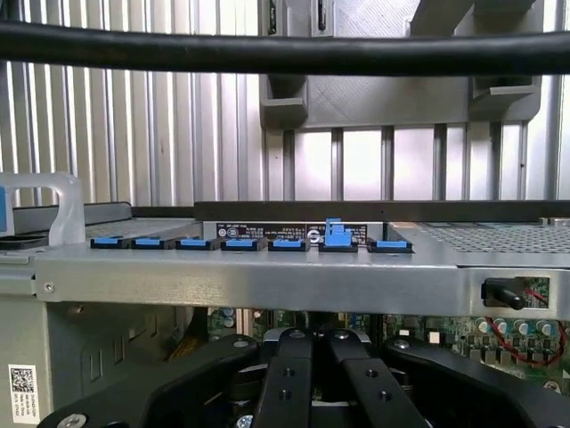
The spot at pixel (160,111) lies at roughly 30 centimeters from the camera.
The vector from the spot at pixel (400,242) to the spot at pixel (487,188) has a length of 18 centimeters.
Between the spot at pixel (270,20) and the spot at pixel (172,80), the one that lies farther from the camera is the spot at pixel (172,80).
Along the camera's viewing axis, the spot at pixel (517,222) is 25 centimeters out.
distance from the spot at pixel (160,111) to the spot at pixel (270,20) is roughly 12 centimeters
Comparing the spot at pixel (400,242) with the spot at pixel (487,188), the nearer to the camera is the spot at pixel (400,242).
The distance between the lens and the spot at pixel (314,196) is 29 centimeters.
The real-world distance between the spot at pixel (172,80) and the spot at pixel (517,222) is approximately 29 centimeters.
